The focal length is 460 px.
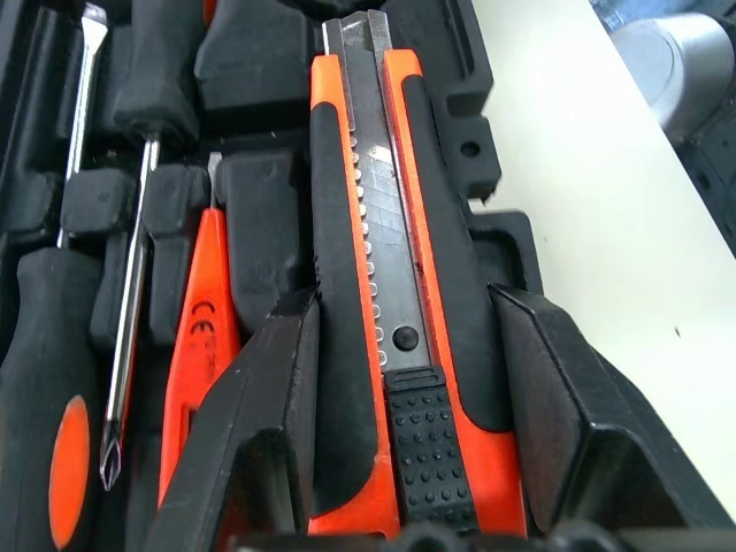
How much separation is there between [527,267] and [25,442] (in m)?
0.119

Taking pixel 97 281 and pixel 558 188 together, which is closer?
pixel 97 281

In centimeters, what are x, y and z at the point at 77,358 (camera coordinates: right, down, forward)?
(-7.1, 1.9, 11.0)

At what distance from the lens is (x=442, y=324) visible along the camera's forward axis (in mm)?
87

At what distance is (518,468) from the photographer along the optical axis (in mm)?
76

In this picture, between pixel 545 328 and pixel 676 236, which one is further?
pixel 676 236

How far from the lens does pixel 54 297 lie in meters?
0.113

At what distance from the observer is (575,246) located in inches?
5.25

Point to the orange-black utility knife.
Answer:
[386,288]

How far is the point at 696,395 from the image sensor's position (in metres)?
0.117

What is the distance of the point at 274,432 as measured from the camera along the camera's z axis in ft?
0.190

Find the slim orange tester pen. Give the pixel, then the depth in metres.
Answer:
(200, 335), 0.107 metres

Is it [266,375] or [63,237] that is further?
[63,237]

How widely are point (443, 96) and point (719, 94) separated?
28.0 centimetres

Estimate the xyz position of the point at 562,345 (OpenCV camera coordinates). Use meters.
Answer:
(0.030, 0.010, 0.069)

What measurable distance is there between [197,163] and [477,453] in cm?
11.3

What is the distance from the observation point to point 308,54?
0.137 metres

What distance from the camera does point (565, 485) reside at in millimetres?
62
